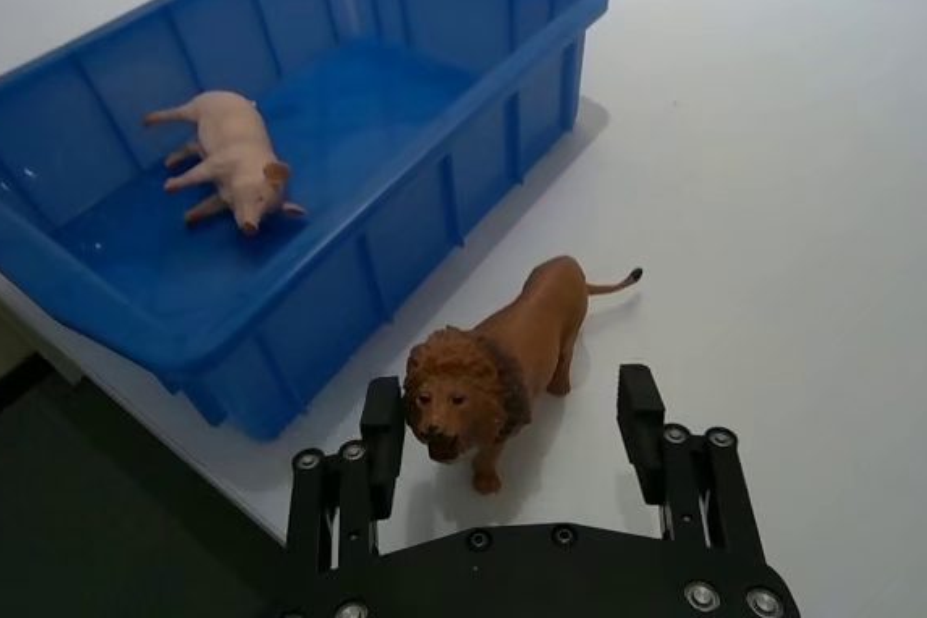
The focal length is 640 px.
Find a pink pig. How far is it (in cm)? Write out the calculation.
Position in the image: (230, 144)
Endpoints: (165, 188), (271, 147)
Size in the image = √((271 - 165)² + (188 - 147)²) = 114 px
True size ≈ 4.7 cm
Depth = focal length · true size / size in the image = 640 · 4.7 / 114 = 26.4 cm
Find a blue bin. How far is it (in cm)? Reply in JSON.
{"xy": [406, 60], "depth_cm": 37.6}
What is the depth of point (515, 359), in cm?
17.6
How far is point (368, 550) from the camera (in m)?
0.123
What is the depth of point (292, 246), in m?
0.187
